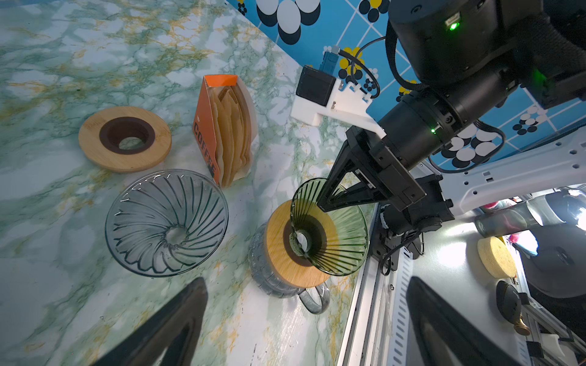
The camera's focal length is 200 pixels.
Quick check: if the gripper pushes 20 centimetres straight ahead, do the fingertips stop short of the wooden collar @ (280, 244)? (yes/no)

No.

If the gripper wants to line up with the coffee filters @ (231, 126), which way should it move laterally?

left

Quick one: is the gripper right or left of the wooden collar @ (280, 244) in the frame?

right

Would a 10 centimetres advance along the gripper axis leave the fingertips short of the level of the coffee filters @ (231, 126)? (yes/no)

Yes.

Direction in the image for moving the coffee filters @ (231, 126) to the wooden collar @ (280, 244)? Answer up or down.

down

